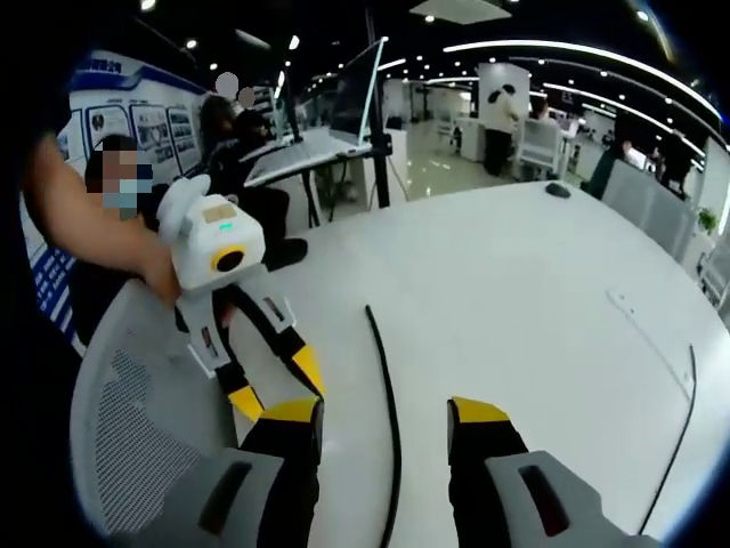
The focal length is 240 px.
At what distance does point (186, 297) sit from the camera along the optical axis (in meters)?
0.149

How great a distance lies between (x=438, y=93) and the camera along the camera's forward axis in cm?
396.9

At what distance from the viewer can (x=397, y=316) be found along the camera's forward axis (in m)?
0.304

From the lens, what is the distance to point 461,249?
1.314 ft

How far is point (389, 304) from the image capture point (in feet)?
1.053

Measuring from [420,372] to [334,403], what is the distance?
0.096m

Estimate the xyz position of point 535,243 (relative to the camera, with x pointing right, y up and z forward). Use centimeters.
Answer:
(31.9, 8.0, 40.3)

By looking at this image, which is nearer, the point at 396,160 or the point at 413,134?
the point at 396,160

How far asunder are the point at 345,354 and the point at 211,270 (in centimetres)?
17.7

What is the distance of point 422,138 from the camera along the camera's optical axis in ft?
13.941

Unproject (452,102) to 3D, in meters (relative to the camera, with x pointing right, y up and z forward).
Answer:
(1.684, 3.998, 4.023)

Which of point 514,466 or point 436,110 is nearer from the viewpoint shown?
point 514,466

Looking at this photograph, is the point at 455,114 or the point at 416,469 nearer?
the point at 416,469

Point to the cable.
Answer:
(390, 400)

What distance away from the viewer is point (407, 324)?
294mm

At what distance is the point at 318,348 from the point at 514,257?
35.1cm

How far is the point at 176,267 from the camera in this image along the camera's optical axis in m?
0.129

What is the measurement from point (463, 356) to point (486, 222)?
338 mm
